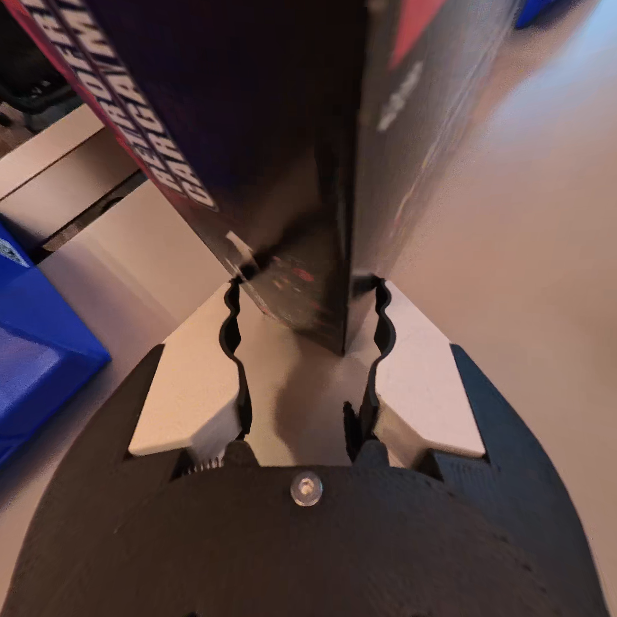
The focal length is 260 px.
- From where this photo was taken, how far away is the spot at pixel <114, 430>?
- 63mm
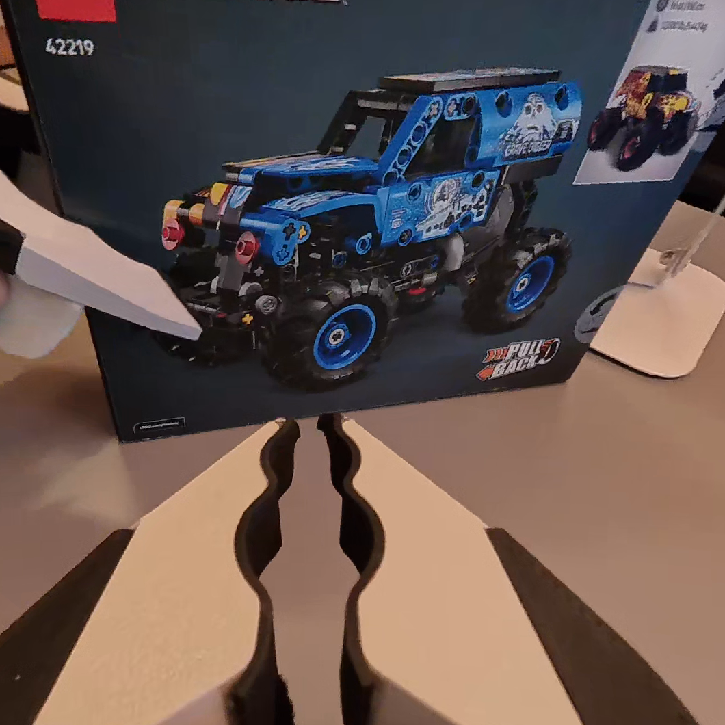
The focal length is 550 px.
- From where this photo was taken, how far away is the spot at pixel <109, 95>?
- 174mm
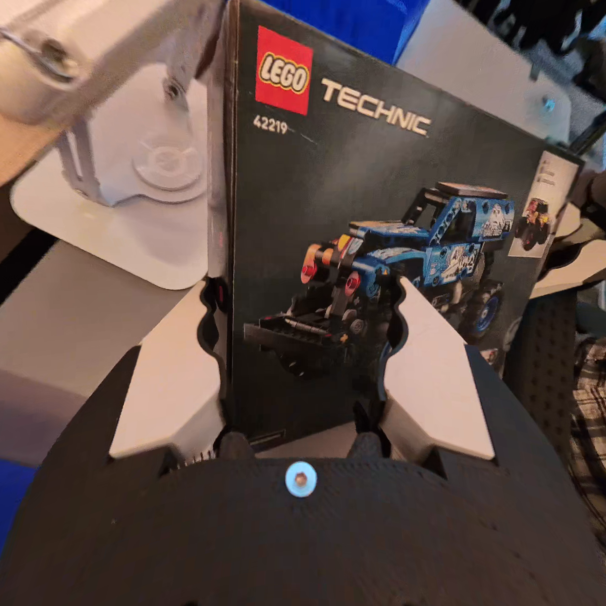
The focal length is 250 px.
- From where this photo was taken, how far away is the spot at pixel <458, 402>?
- 68mm
